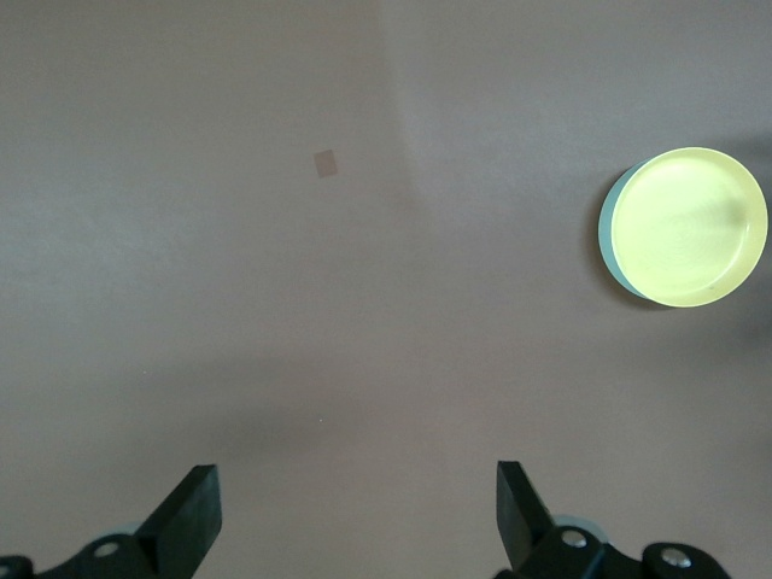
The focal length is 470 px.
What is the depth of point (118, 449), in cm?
58.9
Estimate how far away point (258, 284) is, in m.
0.572
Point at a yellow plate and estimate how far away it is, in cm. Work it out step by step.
Position in the image: (690, 211)
Edge pixels: (689, 148), (689, 305)
Span in the image = 305 − 148 = 157 px
True span ≈ 18.5 cm
Distance = focal length × true span ÷ span in the image = 470 × 18.5 ÷ 157 = 55.4 cm
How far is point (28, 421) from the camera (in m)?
0.583
